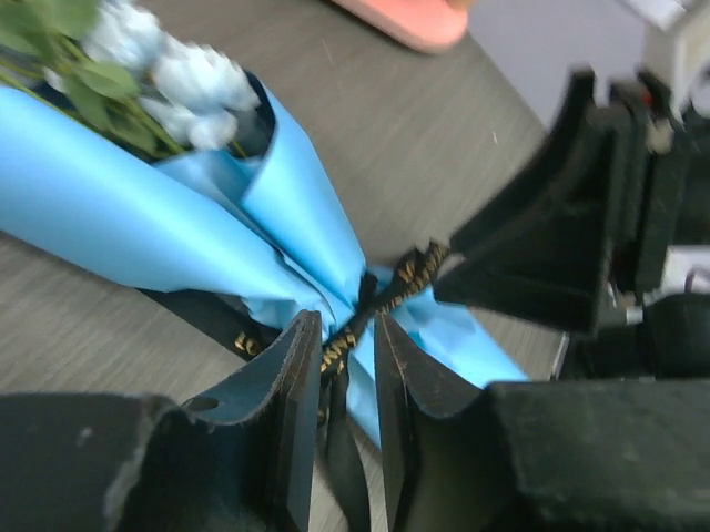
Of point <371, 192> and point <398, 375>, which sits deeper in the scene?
Point <371, 192>
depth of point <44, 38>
238mm
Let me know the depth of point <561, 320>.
207mm
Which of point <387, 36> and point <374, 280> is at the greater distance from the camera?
Point <387, 36>
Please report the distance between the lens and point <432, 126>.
464mm
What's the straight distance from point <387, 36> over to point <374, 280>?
309mm
